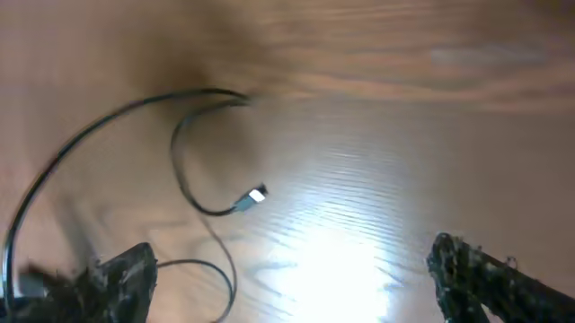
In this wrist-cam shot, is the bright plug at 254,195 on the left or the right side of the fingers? left
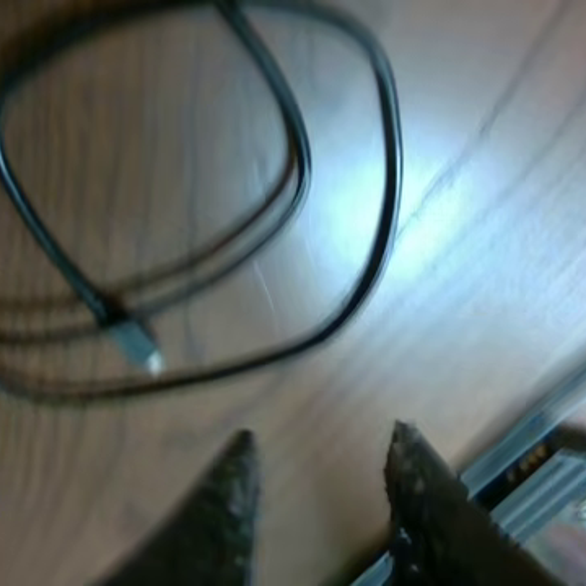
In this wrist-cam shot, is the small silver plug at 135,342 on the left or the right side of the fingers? left
